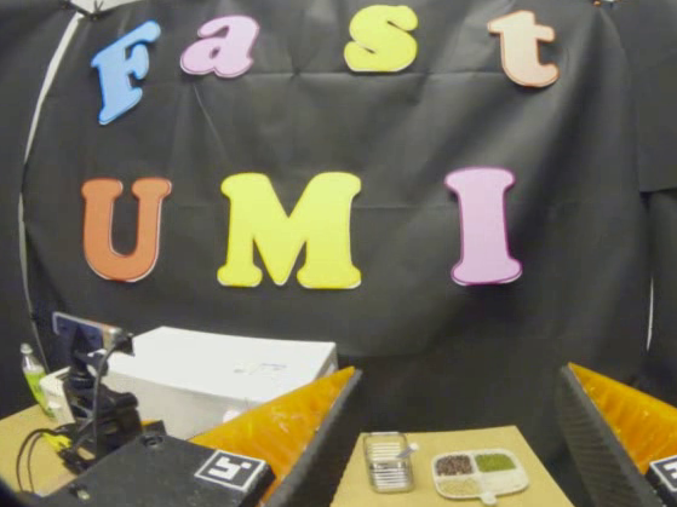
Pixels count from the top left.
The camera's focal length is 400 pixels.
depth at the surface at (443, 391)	0.865 meters
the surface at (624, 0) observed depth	0.669 meters
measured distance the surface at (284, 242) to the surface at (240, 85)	0.479 meters
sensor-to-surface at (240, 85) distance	0.917 meters
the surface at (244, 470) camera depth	0.079 meters
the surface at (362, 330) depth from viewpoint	0.872 meters
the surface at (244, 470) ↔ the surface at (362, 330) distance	0.809 meters
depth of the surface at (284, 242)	0.906 meters
